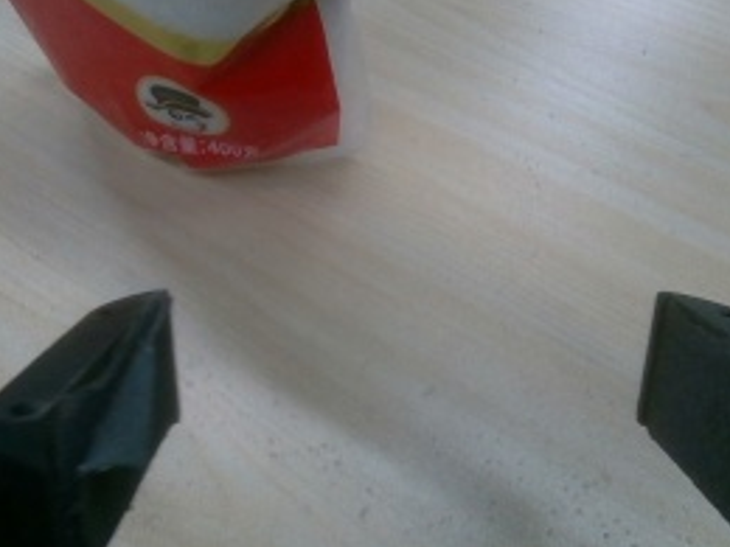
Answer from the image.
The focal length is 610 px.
Which is closer: the surface at column 360, row 489, the surface at column 711, row 455? Tell me briefly.

Going with the surface at column 711, row 455.

How far off is the surface at column 720, row 18 from whoever took this picture? (Unit: cm) Answer in a sentence.

It's about 22.2 cm away.

So how far is the surface at column 720, row 18 from the surface at column 487, row 486? (Unit: cm) Tell me briefly.

Best guess: 19.4 cm.

Compare the depth of the surface at column 487, row 486 and the surface at column 607, row 138; which is closer to the camera? Tell me briefly.

Going with the surface at column 487, row 486.

